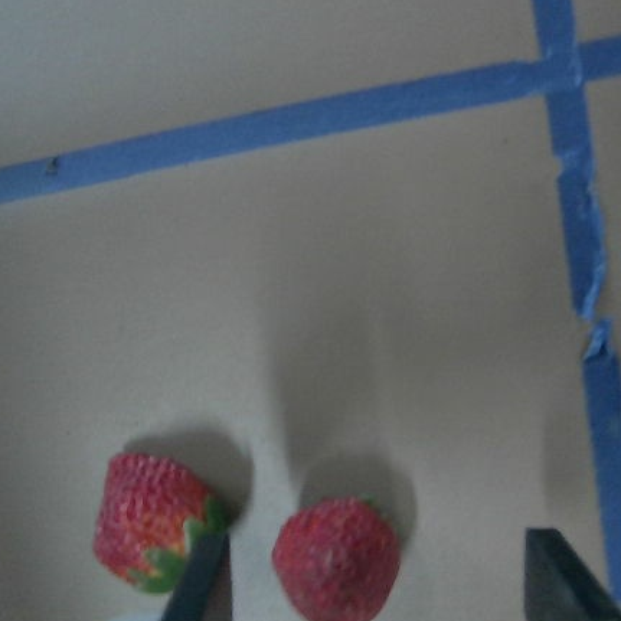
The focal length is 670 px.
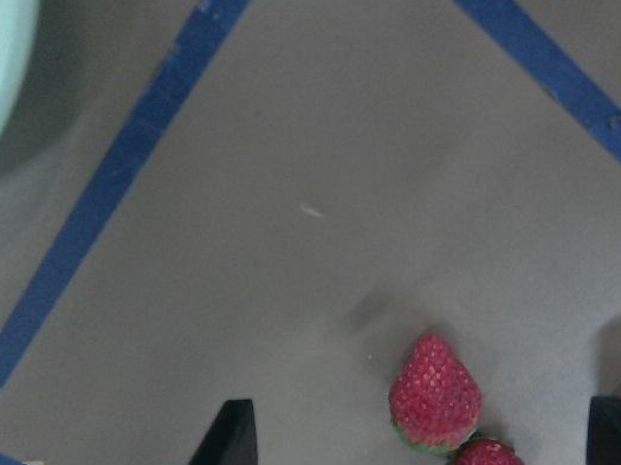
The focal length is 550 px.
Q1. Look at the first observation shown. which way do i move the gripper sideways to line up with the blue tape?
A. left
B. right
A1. B

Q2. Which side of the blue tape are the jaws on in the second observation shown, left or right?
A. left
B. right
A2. B

